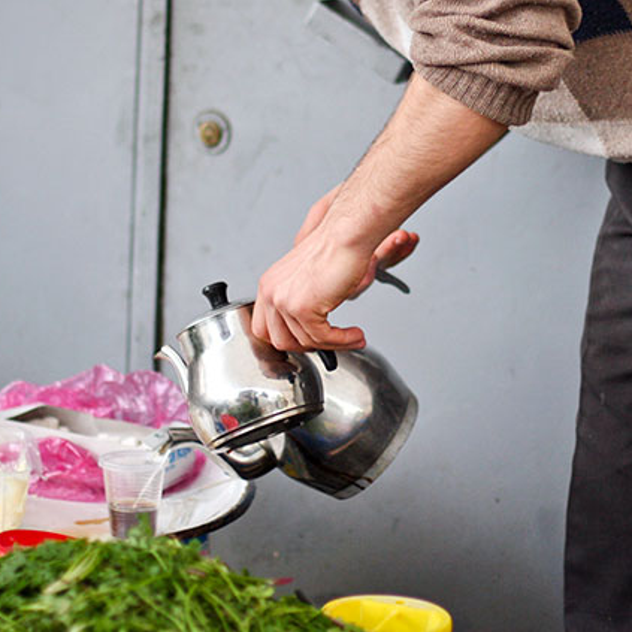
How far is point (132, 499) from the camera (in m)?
1.612
